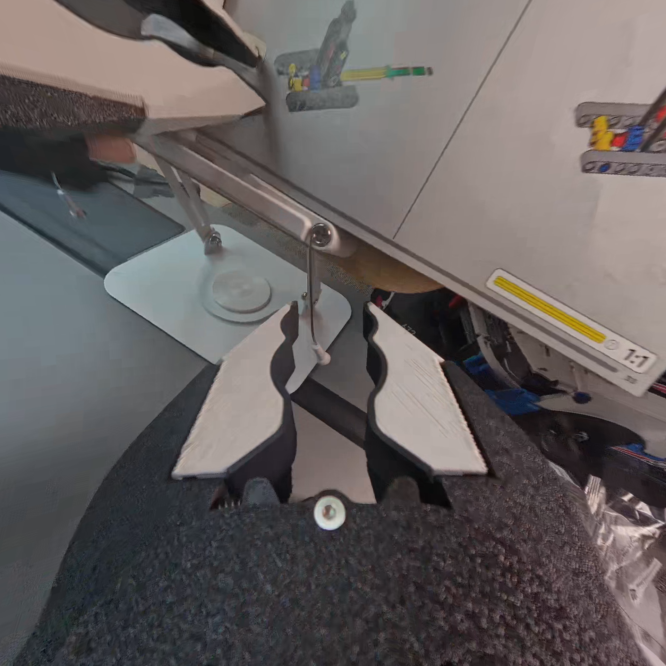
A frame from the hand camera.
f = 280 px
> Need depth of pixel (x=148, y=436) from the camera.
0.069 m
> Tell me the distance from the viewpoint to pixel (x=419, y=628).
0.039 m
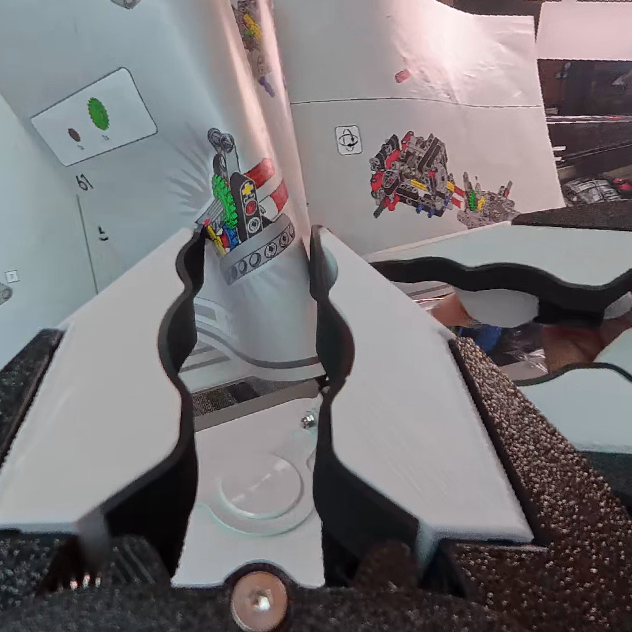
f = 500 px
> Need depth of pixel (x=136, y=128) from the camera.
0.133 m
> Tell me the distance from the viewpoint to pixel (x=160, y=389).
0.080 m
